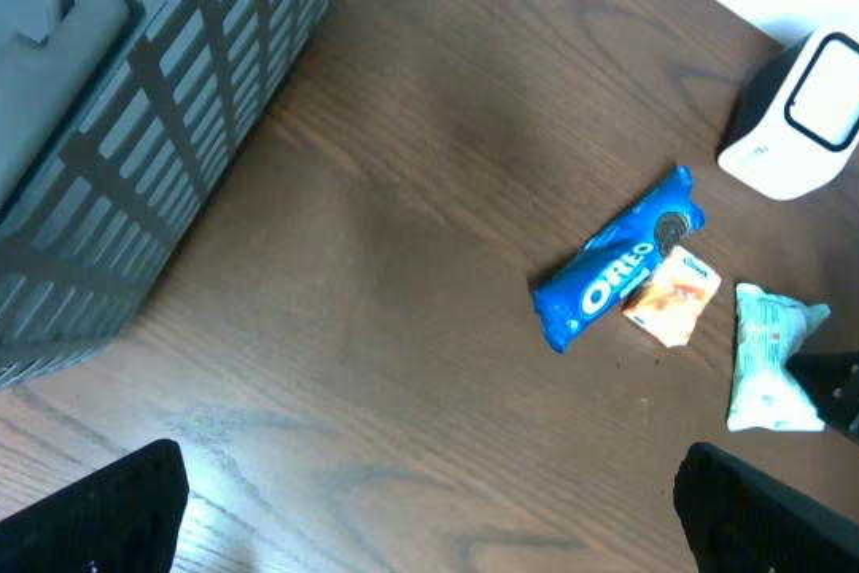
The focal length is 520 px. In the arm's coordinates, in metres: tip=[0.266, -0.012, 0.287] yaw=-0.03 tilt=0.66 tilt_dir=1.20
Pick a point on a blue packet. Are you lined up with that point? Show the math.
Blue packet: at (621, 257)
Spot straight below the gripper: (324, 394)
Gap right in the image ≈ 0.225 m
Gap up in the image ≈ 0.110 m
Image right, in the arm's axes = (cos(yaw), sin(yaw)) = (cos(-0.03), sin(-0.03)) = (1.000, -0.030)
Image up, in the arm's axes = (-sin(yaw), cos(yaw)) = (0.030, 1.000)
Move = gap right × image right + gap up × image up = 0.225 × (1.000, -0.030) + 0.110 × (0.030, 1.000) = (0.228, 0.103) m
Target = tip + move = (0.266, -0.012) + (0.228, 0.103) = (0.494, 0.091) m
Length of the move = √(0.228² + 0.103²) = 0.250 m
Lined up (within 0.02 m)? 0.250 ≥ 0.02, so no
